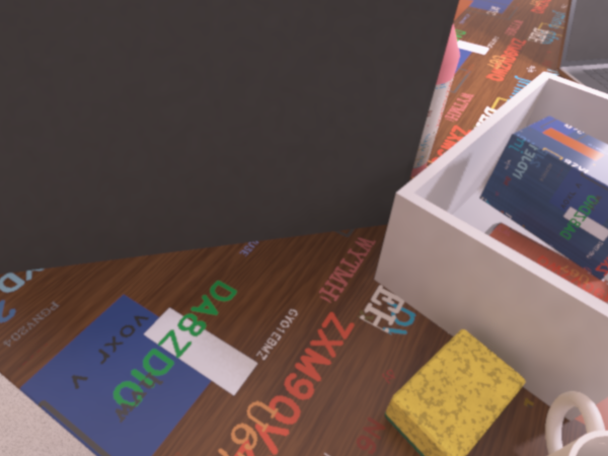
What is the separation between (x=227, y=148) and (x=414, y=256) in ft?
0.62

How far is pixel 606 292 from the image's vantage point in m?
0.32

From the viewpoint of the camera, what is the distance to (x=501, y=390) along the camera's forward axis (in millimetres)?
302

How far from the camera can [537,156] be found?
33.3 cm

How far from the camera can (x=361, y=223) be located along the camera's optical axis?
46.2cm

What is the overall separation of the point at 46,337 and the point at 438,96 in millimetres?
457

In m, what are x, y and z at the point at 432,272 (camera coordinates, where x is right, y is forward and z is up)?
(0.111, 0.350, -0.038)

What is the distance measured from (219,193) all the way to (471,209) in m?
0.30

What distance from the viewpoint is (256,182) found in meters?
0.39

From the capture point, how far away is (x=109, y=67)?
0.29m

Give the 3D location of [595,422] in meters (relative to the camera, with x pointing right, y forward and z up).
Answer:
(0.183, 0.252, -0.122)

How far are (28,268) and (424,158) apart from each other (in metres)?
0.46

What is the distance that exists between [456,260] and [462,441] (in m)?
0.13

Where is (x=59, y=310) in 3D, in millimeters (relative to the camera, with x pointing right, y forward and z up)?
(-231, 387, -78)

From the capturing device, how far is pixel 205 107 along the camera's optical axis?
32.4 centimetres

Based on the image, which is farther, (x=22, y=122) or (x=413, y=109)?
(x=413, y=109)

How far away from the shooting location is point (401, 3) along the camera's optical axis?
0.29 metres

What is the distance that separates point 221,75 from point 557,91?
0.40m

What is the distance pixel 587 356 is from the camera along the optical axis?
282mm
